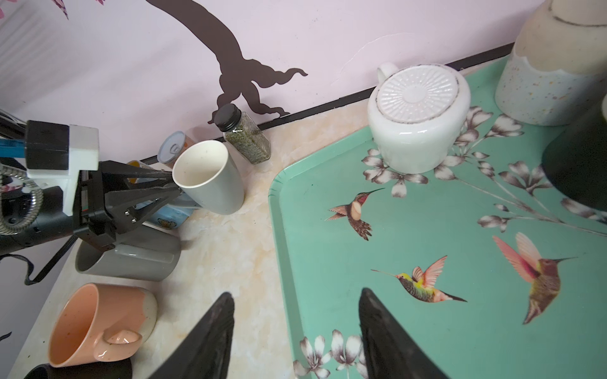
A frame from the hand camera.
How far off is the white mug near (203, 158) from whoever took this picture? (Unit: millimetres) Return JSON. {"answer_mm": 321}
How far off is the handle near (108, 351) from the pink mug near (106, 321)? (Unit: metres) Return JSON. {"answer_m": 0.038}
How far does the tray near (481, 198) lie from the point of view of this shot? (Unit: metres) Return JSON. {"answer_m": 0.226}
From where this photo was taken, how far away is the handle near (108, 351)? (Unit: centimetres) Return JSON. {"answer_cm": 25.1}
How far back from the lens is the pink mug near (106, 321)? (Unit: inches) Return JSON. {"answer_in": 10.8}
